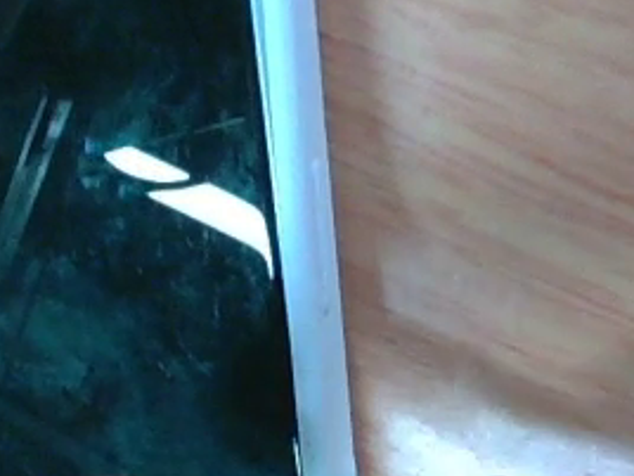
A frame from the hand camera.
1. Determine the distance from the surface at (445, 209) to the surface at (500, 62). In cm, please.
1.8 cm
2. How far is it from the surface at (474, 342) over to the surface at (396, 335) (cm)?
0.9 cm
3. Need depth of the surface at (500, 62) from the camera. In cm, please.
9.9 cm
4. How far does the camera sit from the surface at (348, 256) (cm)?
11.2 cm
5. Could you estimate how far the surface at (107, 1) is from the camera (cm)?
10.0 cm
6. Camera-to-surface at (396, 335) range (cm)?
11.3 cm
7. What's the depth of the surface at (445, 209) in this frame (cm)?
10.6 cm
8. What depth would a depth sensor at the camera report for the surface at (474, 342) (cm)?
11.0 cm
